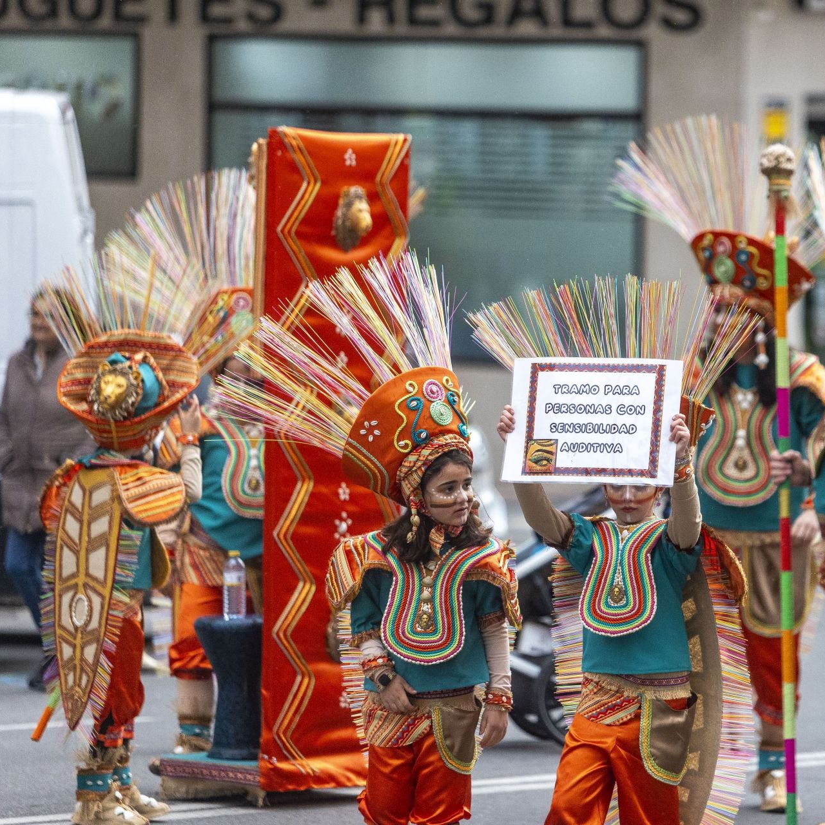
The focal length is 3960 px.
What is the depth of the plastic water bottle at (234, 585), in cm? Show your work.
Endpoints: (235, 550), (234, 619)
Real size ~ 25.9 cm
Apparent size = sqrt((235 - 234)**2 + (619 - 550)**2) = 69 px
Distance = focal length * real size / apparent size = 3960 * 25.9 / 69 = 1486.4 cm
